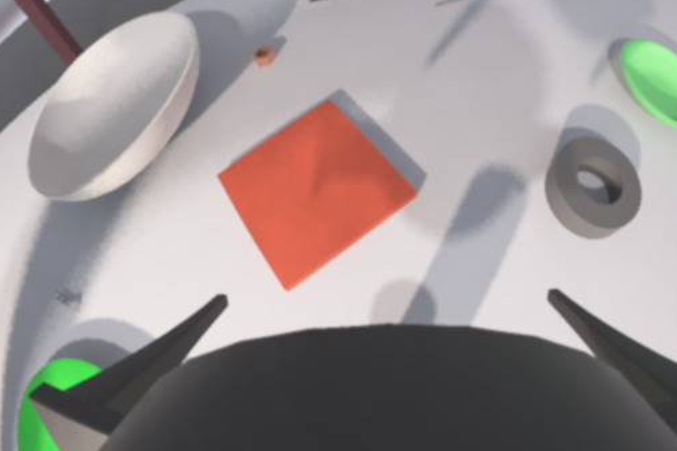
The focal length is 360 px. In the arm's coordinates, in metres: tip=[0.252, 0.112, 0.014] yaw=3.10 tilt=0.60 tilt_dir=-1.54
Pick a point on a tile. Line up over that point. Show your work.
Tile: pixel (312, 192)
Going straight down, the gripper lands at: (395, 323)
Gap right in the picture ≈ -0.045 m
Gap up in the picture ≈ 0.073 m
Picture right, in the arm's axes = (cos(yaw), sin(yaw)) = (cos(3.10), sin(3.10)) = (-0.999, 0.042)
Picture up, in the arm's axes = (-sin(yaw), cos(yaw)) = (-0.042, -0.999)
Move = gap right × picture right + gap up × picture up = -0.045 × (-0.999, 0.042) + 0.073 × (-0.042, -0.999) = (0.042, -0.075) m
Target = tip + move = (0.252, 0.112) + (0.042, -0.075) = (0.294, 0.037) m
Length of the move = √(0.042² + (-0.075)²) = 0.086 m
Lined up before the move (within 0.02 m)? 0.086 ≥ 0.02, so no
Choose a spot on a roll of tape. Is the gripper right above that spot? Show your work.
Roll of tape: pixel (573, 200)
Going straight down, the gripper lands at: (395, 323)
Gap right in the picture ≈ 0.102 m
Gap up in the picture ≈ 0.056 m
Picture right, in the arm's axes = (cos(yaw), sin(yaw)) = (cos(3.10), sin(3.10)) = (-0.999, 0.042)
Picture up, in the arm's axes = (-sin(yaw), cos(yaw)) = (-0.042, -0.999)
Move = gap right × picture right + gap up × picture up = 0.102 × (-0.999, 0.042) + 0.056 × (-0.042, -0.999) = (-0.104, -0.052) m
Target = tip + move = (0.252, 0.112) + (-0.104, -0.052) = (0.148, 0.060) m
Length of the move = √((-0.104)² + (-0.052)²) = 0.116 m
Lined up (within 0.02 m)? 0.116 ≥ 0.02, so no
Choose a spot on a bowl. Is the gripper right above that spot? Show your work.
Bowl: pixel (665, 85)
Going straight down, the gripper lands at: (395, 323)
Gap right in the picture ≈ 0.241 m
Gap up in the picture ≈ 0.165 m
Picture right, in the arm's axes = (cos(yaw), sin(yaw)) = (cos(3.10), sin(3.10)) = (-0.999, 0.042)
Picture up, in the arm's axes = (-sin(yaw), cos(yaw)) = (-0.042, -0.999)
Move = gap right × picture right + gap up × picture up = 0.241 × (-0.999, 0.042) + 0.165 × (-0.042, -0.999) = (-0.248, -0.155) m
Target = tip + move = (0.252, 0.112) + (-0.248, -0.155) = (0.004, -0.043) m
Length of the move = √((-0.248)² + (-0.155)²) = 0.292 m
Lined up (within 0.02 m)? 0.292 ≥ 0.02, so no
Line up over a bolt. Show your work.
Bolt: pixel (70, 303)
Going straight down, the gripper lands at: (395, 323)
Gap right in the picture ≈ -0.228 m
Gap up in the picture ≈ -0.006 m (measured in the arm's xy plane; from this camera angle, the point appears above the landing spot)
Picture right, in the arm's axes = (cos(yaw), sin(yaw)) = (cos(3.10), sin(3.10)) = (-0.999, 0.042)
Picture up, in the arm's axes = (-sin(yaw), cos(yaw)) = (-0.042, -0.999)
Move = gap right × picture right + gap up × picture up = -0.228 × (-0.999, 0.042) + (-0.006) × (-0.042, -0.999) = (0.228, -0.004) m
Target = tip + move = (0.252, 0.112) + (0.228, -0.004) = (0.480, 0.108) m
Length of the move = √(0.228² + (-0.004)²) = 0.228 m
Lined up before the move (within 0.02 m)? 0.228 ≥ 0.02, so no
